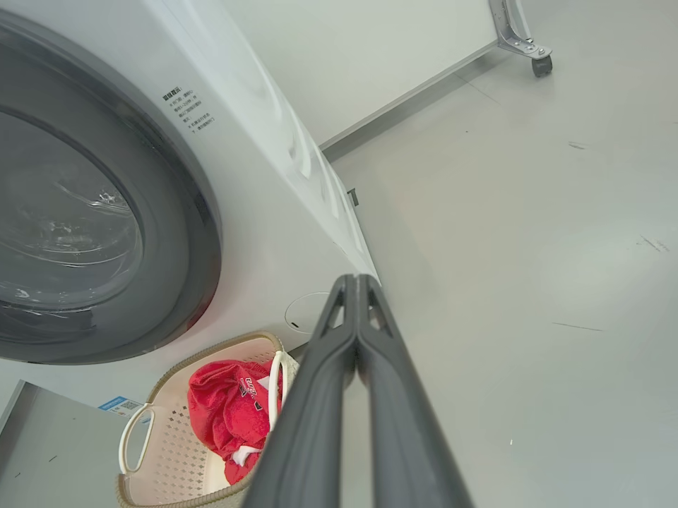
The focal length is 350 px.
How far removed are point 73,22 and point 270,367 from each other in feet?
1.498

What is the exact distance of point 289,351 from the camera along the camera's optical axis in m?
0.616

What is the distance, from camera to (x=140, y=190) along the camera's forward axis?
0.363 meters

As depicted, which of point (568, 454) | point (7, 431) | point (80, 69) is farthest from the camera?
point (7, 431)

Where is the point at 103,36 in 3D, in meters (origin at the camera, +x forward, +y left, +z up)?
(0.308, 0.203, 0.188)

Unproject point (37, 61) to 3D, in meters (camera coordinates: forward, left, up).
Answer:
(0.290, 0.249, 0.159)

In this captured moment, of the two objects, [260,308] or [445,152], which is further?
[445,152]

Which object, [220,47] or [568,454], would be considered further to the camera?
[220,47]

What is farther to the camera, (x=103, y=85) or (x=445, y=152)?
(x=445, y=152)

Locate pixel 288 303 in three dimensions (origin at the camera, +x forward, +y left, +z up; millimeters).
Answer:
(539, 80, -75)

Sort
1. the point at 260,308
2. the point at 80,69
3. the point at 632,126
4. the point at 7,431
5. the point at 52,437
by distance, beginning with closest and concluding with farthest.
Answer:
the point at 80,69 < the point at 260,308 < the point at 632,126 < the point at 52,437 < the point at 7,431

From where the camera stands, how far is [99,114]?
316 mm

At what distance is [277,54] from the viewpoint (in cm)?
85.5

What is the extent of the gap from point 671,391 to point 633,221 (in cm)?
25.6

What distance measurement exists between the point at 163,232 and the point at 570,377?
1.678 feet

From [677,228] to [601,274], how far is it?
118mm

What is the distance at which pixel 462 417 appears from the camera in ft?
1.436

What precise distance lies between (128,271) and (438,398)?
1.495ft

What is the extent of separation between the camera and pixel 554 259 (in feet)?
1.717

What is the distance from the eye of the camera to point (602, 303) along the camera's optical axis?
1.464 feet

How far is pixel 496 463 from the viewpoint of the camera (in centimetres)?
38.6

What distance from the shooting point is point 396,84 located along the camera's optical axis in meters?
0.947

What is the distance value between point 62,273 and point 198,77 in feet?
1.139
